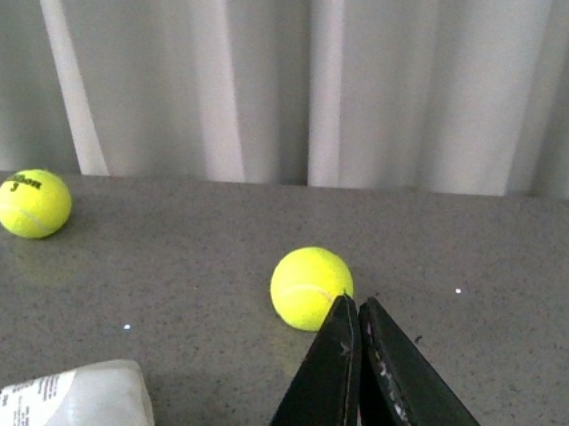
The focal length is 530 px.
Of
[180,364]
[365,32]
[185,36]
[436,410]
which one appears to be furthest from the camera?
[185,36]

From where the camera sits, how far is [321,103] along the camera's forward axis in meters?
0.56

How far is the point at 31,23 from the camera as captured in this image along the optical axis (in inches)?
22.61

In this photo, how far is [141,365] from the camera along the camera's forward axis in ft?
1.37

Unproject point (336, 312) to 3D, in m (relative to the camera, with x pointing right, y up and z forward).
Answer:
(0.009, -0.017, 0.093)

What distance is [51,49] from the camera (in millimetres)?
584

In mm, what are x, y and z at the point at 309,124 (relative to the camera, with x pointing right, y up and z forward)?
(29, 100, 596)

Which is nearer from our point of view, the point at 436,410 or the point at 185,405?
the point at 436,410

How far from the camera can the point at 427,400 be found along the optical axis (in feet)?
0.24

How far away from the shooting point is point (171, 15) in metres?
0.54

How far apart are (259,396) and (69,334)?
170 millimetres

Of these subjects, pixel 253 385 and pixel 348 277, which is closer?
pixel 253 385

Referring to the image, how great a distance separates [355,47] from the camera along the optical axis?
1.699 feet

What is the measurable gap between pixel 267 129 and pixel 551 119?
1.055 feet

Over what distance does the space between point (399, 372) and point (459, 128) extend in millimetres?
541

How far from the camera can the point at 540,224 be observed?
567 mm

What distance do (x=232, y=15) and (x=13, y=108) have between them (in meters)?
0.31

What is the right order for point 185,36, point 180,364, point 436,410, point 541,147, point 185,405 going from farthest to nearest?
point 541,147 > point 185,36 > point 180,364 > point 185,405 > point 436,410

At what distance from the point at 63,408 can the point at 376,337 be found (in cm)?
28.3

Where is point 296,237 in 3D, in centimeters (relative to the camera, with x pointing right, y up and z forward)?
(1.3, -2.5, 55.0)

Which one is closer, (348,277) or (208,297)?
(348,277)

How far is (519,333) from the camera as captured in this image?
43.7cm

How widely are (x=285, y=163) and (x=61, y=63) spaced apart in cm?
26.9
